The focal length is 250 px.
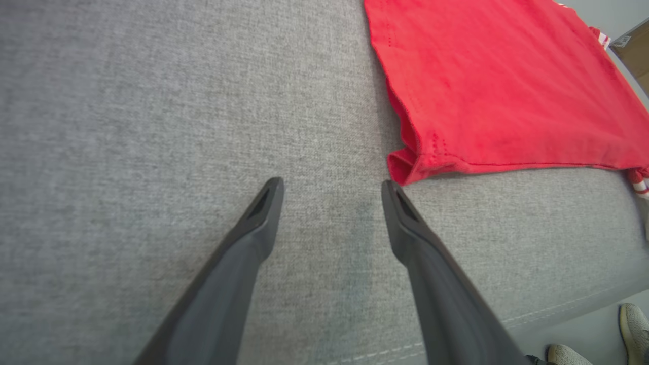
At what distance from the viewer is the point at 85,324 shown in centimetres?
6.9

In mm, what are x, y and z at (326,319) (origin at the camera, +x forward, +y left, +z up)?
(94, -2, -56)

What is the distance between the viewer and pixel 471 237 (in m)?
0.128

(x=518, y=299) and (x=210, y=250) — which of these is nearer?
(x=210, y=250)

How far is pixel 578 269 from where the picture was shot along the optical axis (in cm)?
15.8

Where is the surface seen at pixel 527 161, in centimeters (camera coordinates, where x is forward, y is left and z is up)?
(15.2, -13.0, 0.8)

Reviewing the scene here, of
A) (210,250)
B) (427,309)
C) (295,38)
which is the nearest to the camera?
(427,309)

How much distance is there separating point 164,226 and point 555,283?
216 mm

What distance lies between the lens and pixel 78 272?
0.234ft

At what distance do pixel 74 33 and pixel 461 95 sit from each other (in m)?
0.176

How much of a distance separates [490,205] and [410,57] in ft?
0.316

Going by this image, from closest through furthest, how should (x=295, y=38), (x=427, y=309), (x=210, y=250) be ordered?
1. (x=427, y=309)
2. (x=210, y=250)
3. (x=295, y=38)

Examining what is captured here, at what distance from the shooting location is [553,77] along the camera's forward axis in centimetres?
20.5

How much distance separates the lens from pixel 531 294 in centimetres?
13.8

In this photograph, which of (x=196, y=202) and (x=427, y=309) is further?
(x=196, y=202)

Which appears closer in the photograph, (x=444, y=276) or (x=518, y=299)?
(x=444, y=276)

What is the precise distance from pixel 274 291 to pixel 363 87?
0.104m

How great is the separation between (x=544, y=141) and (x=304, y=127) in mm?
160

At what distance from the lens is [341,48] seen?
130 millimetres

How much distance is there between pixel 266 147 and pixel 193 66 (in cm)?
4.4

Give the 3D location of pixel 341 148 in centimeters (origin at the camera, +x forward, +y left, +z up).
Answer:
(11.3, -0.9, 1.2)

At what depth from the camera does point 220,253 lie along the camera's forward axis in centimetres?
7.0

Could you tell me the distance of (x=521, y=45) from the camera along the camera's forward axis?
20.0 cm
